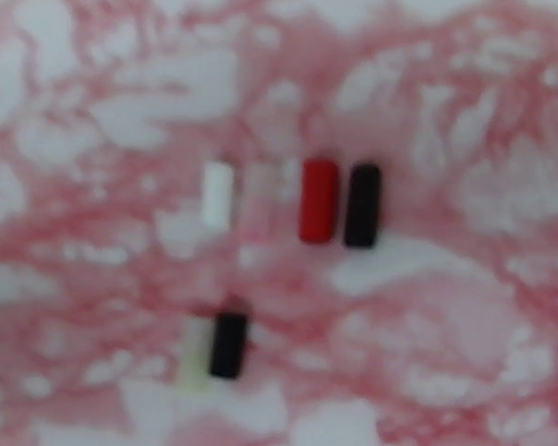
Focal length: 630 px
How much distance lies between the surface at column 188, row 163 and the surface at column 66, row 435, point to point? 158 mm.
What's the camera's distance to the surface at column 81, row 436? 296 mm.
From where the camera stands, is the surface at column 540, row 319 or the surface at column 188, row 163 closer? The surface at column 540, row 319.
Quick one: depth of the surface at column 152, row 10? 345 mm.
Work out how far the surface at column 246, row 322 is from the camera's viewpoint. 283 mm.
